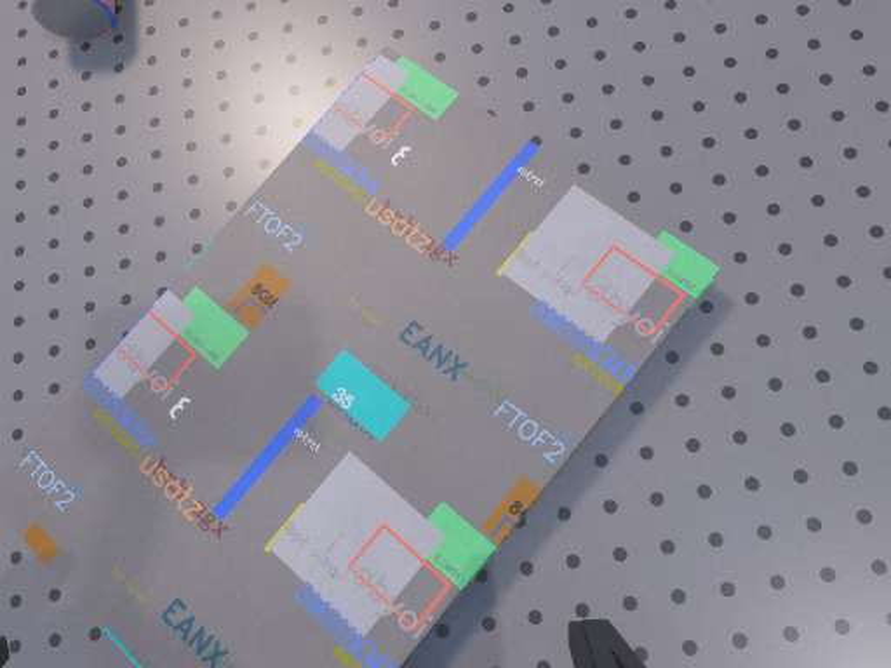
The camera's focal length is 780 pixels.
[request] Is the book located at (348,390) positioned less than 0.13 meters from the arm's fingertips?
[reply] Yes
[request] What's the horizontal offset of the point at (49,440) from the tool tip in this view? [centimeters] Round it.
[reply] The TCP must translate sideways to align with the point at (49,440), by 9 centimeters to the left.
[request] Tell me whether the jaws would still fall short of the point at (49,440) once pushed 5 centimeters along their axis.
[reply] Yes
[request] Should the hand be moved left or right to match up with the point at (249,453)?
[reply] Horizontally, the point at (249,453) is offset from the gripper to the left.
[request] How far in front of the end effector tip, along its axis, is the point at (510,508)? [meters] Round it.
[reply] The axial distance from the jaws to the point at (510,508) is 0.06 meters.
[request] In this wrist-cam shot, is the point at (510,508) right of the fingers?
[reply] Yes
